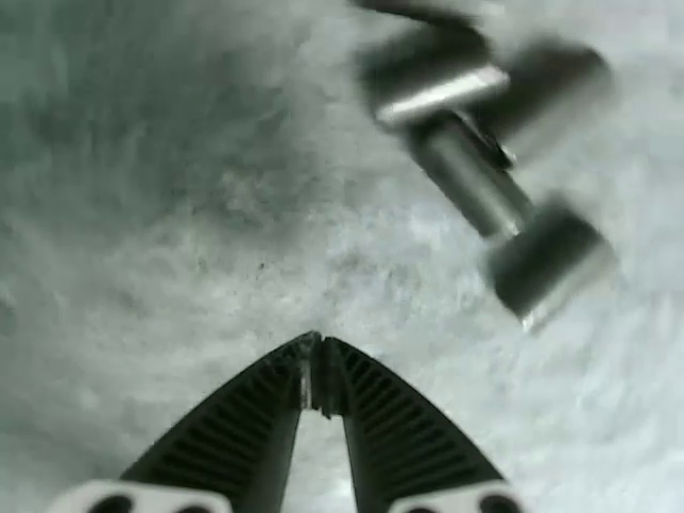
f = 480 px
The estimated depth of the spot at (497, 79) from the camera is 0.136 m.
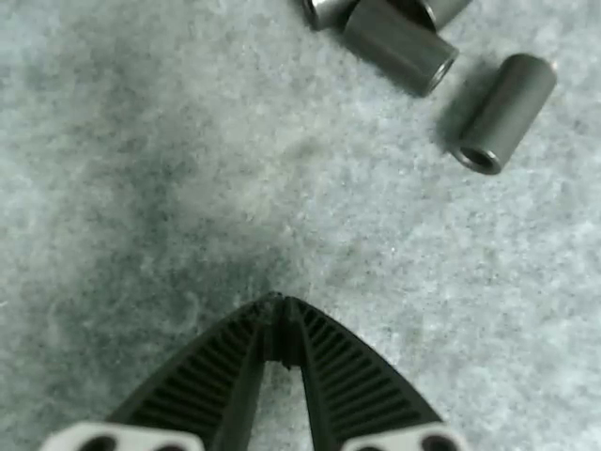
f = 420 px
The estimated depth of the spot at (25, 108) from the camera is 0.153 m.
